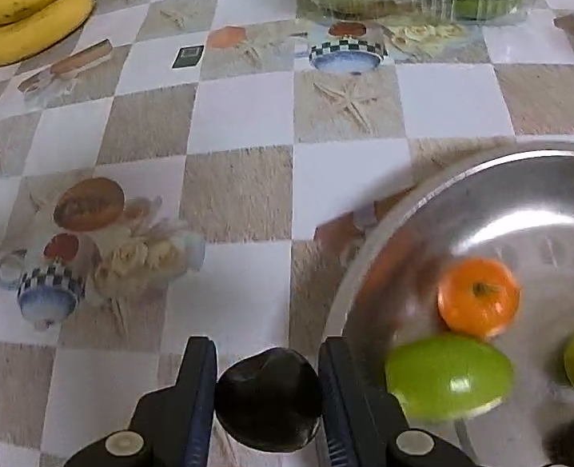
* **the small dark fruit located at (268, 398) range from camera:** 0.110m
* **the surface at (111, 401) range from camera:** 0.233m
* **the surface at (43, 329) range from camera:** 0.259m
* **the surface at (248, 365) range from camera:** 0.116m
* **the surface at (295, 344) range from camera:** 0.233m
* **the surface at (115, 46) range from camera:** 0.370m
